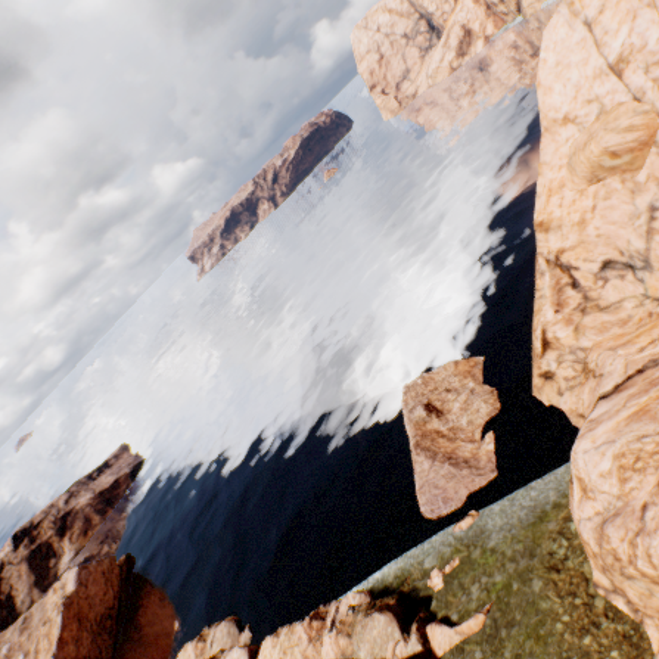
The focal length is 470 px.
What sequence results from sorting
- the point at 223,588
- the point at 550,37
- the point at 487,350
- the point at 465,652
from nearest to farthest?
1. the point at 465,652
2. the point at 550,37
3. the point at 487,350
4. the point at 223,588

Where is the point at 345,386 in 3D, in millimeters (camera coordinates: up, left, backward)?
(-6579, -2138, -55520)

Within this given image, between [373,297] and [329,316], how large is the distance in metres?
10.1

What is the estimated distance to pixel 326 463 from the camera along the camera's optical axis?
48.2 metres

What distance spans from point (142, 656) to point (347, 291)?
5100 cm

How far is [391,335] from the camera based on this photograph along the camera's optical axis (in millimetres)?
55528

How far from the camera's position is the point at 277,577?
42.5m

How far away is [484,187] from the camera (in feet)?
208

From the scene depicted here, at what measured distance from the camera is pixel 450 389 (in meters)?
39.9

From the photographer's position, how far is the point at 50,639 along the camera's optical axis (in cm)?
5300

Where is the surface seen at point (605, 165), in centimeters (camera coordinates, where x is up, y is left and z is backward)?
(928, -1567, -2514)

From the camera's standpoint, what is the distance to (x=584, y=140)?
25998mm

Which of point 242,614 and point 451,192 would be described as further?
point 451,192

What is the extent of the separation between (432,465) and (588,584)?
14392 millimetres

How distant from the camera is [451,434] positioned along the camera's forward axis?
120 ft

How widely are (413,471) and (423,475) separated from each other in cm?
315

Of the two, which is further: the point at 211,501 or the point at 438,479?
the point at 211,501

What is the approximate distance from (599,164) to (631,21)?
7000 millimetres

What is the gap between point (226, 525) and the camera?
5496cm

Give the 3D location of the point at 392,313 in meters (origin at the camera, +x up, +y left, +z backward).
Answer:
(2.16, -8.22, -58.99)

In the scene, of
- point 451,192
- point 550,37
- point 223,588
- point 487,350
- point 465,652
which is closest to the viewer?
point 465,652

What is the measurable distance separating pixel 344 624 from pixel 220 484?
3725 cm

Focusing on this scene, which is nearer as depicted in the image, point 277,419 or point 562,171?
point 562,171
